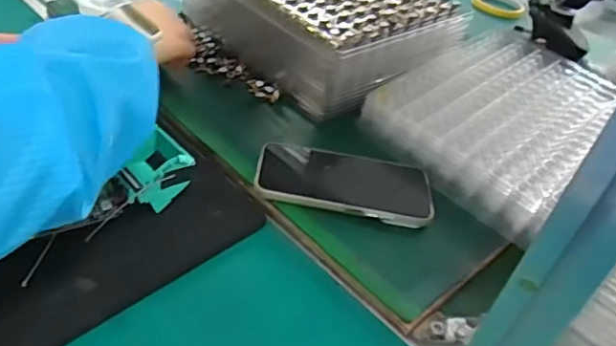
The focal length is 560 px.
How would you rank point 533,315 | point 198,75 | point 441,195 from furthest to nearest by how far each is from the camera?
point 198,75, point 441,195, point 533,315

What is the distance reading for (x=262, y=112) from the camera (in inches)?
24.26

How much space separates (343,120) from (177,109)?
0.178 m

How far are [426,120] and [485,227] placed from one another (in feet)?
0.392

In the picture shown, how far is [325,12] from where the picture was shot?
60.5 centimetres

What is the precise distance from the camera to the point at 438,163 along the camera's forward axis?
555 millimetres

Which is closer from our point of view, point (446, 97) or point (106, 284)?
point (106, 284)

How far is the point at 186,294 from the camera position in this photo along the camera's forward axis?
0.425m

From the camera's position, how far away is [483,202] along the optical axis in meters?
0.537

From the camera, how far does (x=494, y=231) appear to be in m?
0.530

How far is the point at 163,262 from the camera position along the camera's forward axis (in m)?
0.444

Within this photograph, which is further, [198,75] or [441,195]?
[198,75]

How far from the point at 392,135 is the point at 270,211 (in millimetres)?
170

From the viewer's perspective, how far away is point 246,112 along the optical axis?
60.9 cm

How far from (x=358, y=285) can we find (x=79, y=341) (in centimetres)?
20.9

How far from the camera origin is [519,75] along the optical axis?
68.0cm

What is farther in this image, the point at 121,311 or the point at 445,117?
the point at 445,117

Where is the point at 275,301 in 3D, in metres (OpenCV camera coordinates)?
(-0.025, 0.097, 0.429)

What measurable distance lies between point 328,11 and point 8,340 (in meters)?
0.436

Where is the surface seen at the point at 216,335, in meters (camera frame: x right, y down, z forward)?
(-0.065, 0.116, 0.402)

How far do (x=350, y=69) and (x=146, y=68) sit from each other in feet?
0.839

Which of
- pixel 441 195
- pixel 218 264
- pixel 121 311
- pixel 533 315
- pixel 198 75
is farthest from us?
pixel 198 75

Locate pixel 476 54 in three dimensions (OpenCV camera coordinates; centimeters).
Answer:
(20.7, -14.7, 69.5)
